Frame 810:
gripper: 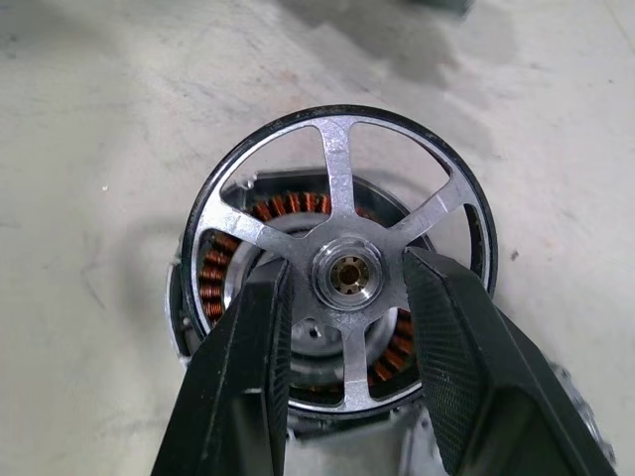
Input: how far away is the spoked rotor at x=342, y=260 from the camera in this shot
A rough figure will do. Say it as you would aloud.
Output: ninety-eight millimetres
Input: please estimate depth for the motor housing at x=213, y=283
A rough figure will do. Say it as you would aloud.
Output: one hundred nine millimetres
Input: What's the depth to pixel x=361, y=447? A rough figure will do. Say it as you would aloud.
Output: one hundred fifteen millimetres
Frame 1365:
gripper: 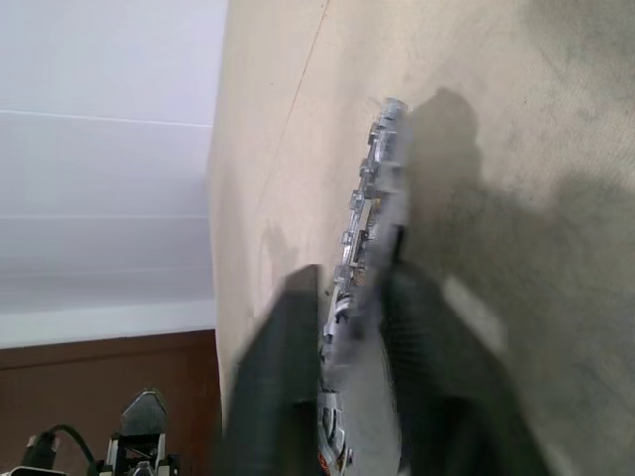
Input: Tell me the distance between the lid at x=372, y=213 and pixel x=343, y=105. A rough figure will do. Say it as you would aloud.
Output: one hundred millimetres
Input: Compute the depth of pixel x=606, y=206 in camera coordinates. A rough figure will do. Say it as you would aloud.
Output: sixty-eight millimetres
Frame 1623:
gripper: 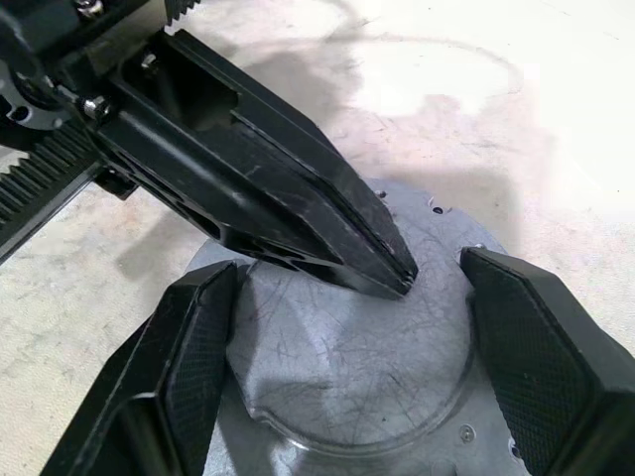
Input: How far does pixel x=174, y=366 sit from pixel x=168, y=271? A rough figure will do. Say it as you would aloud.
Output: seventy-seven millimetres
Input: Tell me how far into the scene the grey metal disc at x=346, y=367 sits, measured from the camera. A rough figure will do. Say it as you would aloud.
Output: eighty-four millimetres
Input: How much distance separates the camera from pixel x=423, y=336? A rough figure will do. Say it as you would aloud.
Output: eighty-seven millimetres
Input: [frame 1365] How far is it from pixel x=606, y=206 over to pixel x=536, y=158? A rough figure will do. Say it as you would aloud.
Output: eighteen millimetres
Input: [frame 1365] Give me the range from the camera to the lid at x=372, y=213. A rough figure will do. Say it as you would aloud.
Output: eighty-eight millimetres
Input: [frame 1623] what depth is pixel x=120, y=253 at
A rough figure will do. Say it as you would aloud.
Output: one hundred thirty-six millimetres
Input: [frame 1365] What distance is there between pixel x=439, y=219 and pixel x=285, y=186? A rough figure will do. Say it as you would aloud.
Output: one hundred seventy millimetres
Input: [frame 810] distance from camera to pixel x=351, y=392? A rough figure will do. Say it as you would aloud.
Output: one hundred one millimetres
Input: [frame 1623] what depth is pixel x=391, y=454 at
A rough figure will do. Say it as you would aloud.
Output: seventy-eight millimetres
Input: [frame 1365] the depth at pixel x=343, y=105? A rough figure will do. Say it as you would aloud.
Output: one hundred seventy-three millimetres
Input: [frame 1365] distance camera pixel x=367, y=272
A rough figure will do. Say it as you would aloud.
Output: eighty-five millimetres
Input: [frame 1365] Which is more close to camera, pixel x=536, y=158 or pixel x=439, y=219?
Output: pixel x=536, y=158
